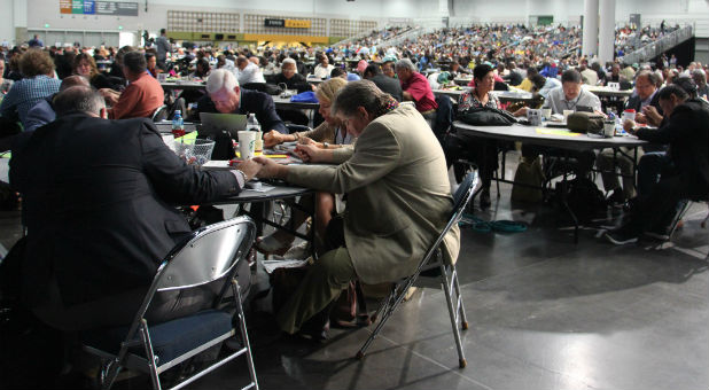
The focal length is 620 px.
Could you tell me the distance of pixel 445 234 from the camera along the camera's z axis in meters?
2.51

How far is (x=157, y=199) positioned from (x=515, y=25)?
107 ft

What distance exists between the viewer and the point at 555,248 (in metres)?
4.28

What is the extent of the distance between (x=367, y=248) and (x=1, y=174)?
1631 millimetres

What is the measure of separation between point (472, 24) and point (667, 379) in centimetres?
3369

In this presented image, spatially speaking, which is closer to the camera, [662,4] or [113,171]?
[113,171]

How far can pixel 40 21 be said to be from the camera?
2706 cm

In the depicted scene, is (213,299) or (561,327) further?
(561,327)

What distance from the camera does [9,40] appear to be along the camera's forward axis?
25406 mm

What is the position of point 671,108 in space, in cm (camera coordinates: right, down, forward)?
(220, -60, 433)

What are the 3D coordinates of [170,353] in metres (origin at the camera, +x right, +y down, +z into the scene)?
(-0.54, 0.46, 1.82)

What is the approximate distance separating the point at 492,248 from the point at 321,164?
174 centimetres

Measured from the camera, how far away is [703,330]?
9.85ft

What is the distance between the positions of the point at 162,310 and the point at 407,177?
1120 millimetres

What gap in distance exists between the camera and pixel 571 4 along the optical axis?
103 feet

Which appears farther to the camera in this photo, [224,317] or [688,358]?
[688,358]

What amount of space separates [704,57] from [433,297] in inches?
1022

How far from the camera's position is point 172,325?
1.92 metres

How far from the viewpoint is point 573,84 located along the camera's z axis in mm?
5484

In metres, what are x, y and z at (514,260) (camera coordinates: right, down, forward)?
(1.03, 0.42, 4.01)

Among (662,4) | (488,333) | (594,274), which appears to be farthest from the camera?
(662,4)

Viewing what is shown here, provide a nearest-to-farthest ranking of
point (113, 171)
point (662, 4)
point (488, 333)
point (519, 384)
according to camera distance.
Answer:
point (113, 171) < point (519, 384) < point (488, 333) < point (662, 4)

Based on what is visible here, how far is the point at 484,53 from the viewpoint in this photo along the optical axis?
91.1 ft
